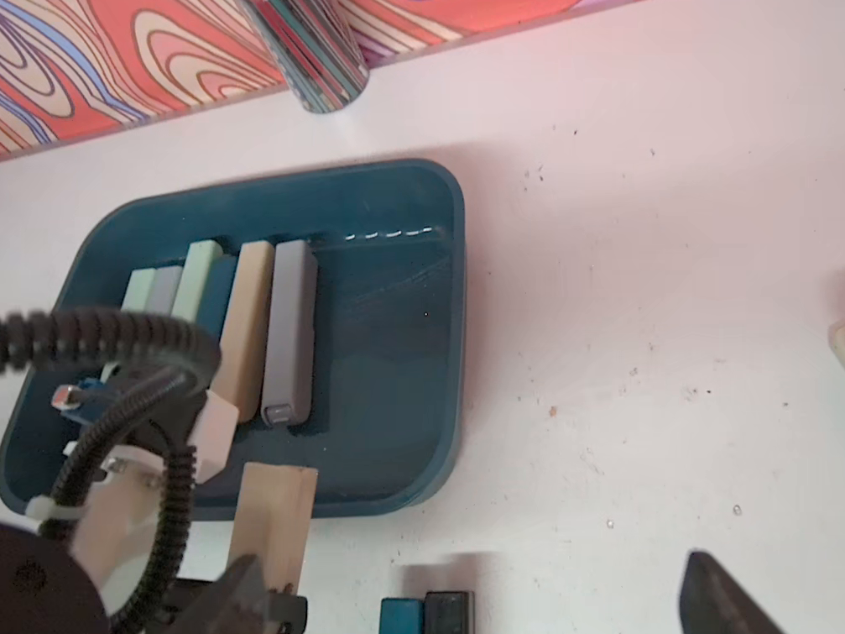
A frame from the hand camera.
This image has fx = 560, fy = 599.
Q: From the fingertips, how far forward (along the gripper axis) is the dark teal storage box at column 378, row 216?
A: Ignoring sideways offset, the dark teal storage box at column 378, row 216 is ahead of the fingertips along the approach axis by 39.7 cm.
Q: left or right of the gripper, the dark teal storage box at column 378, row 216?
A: To grasp the dark teal storage box at column 378, row 216, the jaws have to slide left.
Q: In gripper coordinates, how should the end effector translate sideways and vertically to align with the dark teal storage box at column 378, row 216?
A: In the tool frame, pointing the fingers straight at the dark teal storage box at column 378, row 216 calls for a shift of 9.4 cm to the left and 9.9 cm down.
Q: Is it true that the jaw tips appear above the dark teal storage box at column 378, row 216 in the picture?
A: No.
